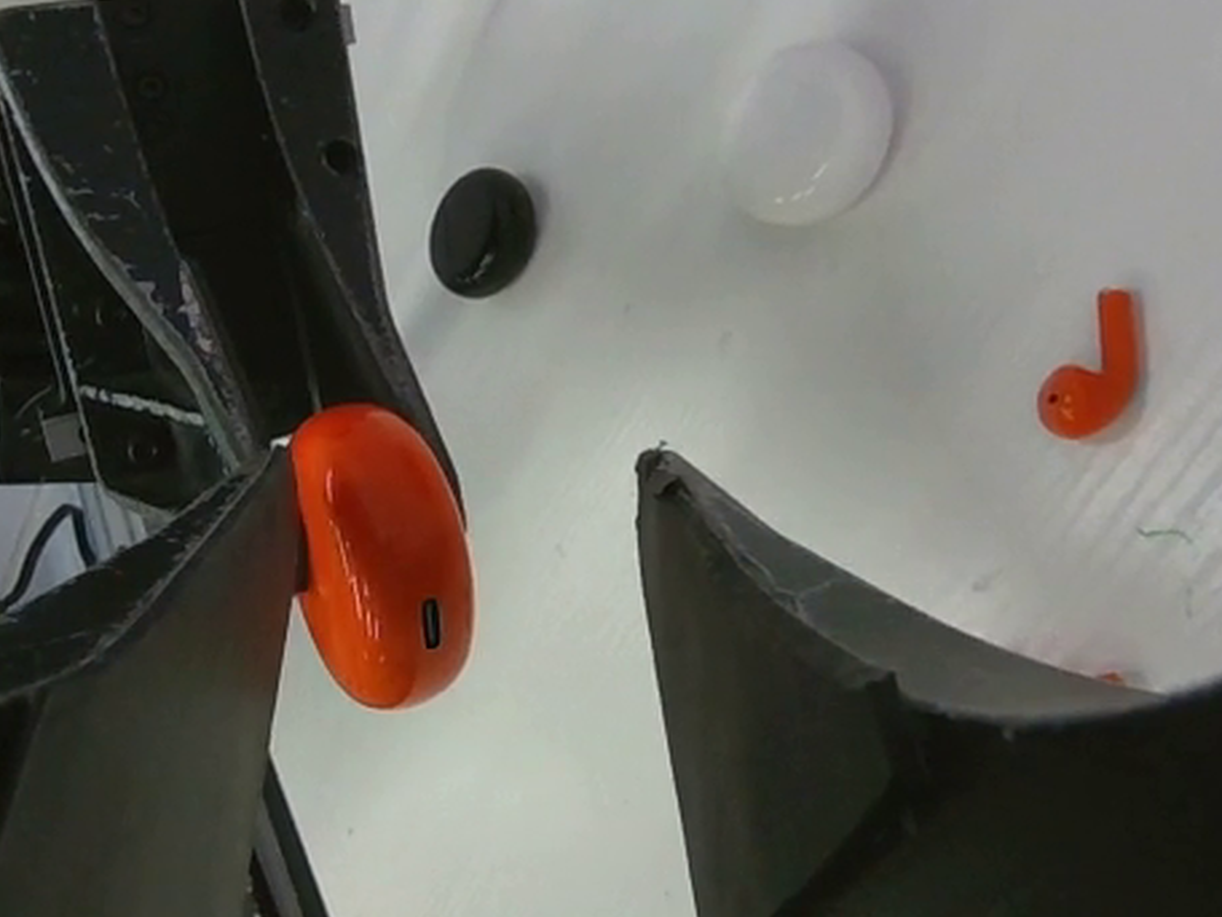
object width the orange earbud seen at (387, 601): 2.3 centimeters
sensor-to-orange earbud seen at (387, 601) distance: 15.0 centimeters
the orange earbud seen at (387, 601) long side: 4.5 centimeters
